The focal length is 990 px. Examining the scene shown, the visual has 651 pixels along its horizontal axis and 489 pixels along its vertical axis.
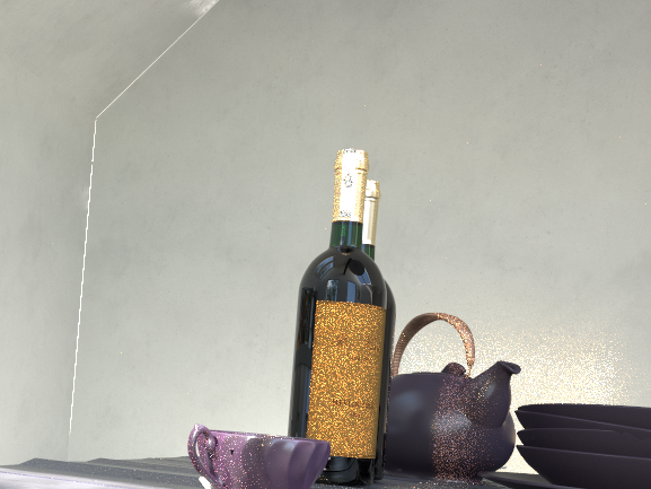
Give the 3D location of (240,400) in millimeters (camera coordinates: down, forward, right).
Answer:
(768, 4863, -418)

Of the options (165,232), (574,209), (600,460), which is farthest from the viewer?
(165,232)

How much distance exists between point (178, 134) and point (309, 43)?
80 cm

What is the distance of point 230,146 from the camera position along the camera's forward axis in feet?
16.8

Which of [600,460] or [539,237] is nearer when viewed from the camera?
[600,460]

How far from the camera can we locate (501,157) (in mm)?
4822

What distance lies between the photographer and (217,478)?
57 centimetres

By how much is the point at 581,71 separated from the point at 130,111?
7.23 ft

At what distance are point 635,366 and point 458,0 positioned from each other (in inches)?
73.7

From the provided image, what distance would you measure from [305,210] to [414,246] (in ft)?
1.84

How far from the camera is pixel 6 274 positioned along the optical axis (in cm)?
439

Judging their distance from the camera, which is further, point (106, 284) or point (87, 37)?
point (106, 284)

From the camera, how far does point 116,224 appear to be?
518 centimetres

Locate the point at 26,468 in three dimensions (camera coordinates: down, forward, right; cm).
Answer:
(19, 82, -26)

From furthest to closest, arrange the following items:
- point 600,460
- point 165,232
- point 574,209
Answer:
1. point 165,232
2. point 574,209
3. point 600,460

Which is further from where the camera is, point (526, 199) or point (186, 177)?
point (186, 177)

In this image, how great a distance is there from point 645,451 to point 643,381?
12.3 ft

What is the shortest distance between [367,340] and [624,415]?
0.79 ft

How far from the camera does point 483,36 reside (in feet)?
16.2

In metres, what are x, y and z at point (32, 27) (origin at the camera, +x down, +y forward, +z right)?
(-0.97, 4.40, -1.29)

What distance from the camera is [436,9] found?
5.02 metres

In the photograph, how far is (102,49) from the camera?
16.0 feet

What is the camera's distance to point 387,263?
4842 millimetres
